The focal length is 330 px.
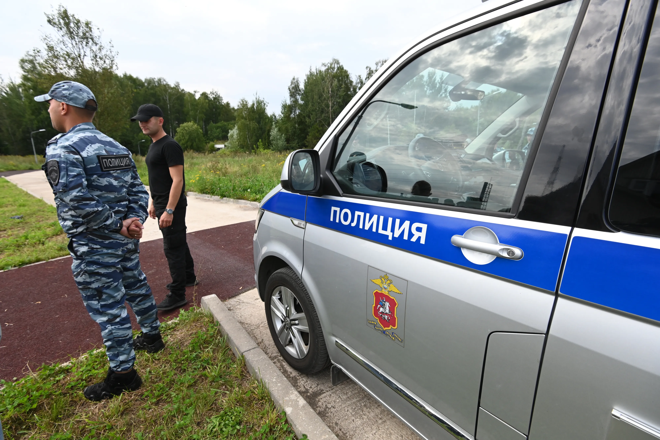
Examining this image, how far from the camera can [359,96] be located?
1875 millimetres

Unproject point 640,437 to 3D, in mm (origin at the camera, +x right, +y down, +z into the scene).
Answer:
(759, 531, 806)

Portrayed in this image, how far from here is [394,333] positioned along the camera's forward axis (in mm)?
1505

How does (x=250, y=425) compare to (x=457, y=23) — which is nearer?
(x=457, y=23)

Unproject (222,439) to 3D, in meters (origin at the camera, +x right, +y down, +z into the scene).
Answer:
(-0.62, 1.26, 1.89)

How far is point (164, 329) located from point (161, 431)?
130 centimetres

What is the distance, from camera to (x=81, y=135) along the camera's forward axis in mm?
2135

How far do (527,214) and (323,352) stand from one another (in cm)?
158

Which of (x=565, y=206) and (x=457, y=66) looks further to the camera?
(x=457, y=66)

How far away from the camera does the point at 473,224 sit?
1185 mm

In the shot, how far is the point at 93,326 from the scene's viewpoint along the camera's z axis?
11.1 ft

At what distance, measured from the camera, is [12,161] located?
37.8 metres

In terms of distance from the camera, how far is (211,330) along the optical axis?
9.45 feet

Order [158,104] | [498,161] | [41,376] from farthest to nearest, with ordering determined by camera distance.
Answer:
[158,104], [41,376], [498,161]

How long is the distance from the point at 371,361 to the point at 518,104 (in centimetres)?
135

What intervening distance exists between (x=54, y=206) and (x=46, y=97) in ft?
32.9

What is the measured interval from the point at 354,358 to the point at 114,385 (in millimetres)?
1733

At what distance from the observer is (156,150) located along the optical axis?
338 cm

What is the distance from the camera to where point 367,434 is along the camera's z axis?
6.63ft

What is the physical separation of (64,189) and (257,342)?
6.17 feet

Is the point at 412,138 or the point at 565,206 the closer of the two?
the point at 565,206

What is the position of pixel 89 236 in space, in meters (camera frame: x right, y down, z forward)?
(-1.58, 0.11, 2.17)

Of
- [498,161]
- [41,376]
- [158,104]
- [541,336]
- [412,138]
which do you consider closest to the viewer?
[541,336]
